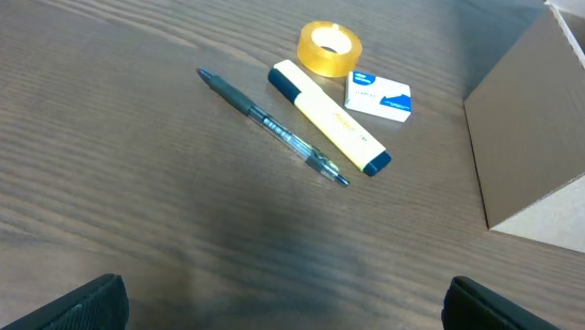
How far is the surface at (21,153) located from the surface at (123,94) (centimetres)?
7.3 cm

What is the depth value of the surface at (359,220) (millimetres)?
231 mm

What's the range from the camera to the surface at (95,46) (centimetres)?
26.3 cm

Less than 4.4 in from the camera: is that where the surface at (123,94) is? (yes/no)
No

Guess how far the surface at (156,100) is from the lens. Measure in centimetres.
24.7 cm

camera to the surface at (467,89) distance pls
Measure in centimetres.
34.3 cm

